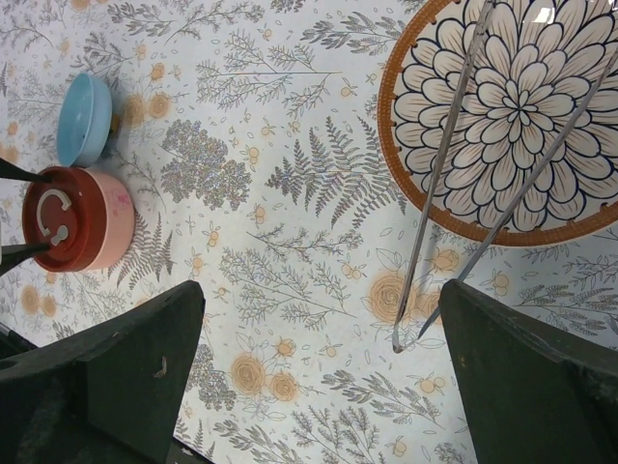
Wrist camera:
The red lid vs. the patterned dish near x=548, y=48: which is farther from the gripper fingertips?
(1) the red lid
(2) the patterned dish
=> 1
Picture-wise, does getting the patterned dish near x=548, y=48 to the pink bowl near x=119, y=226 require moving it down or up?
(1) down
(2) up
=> 1
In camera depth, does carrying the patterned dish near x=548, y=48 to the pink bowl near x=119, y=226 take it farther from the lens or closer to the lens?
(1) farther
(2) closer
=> 1
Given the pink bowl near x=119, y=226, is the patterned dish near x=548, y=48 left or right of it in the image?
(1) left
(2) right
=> 2
